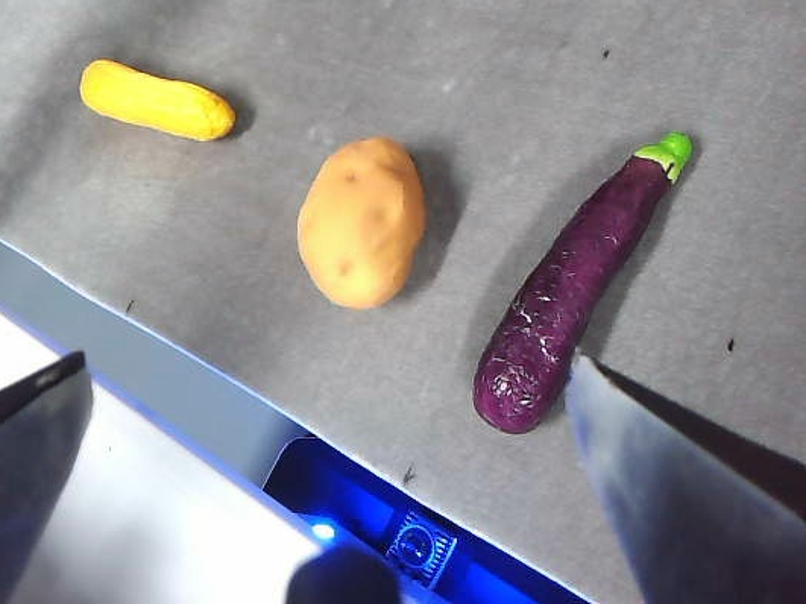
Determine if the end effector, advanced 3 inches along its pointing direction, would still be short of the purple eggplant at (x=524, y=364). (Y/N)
Y
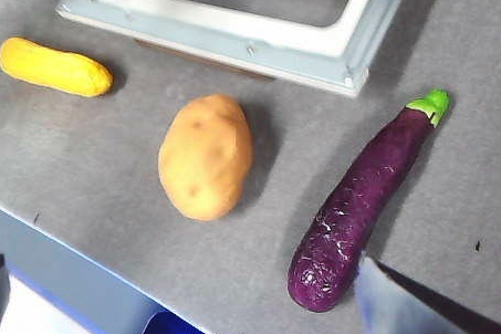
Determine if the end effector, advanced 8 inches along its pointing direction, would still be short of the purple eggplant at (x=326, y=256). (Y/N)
N
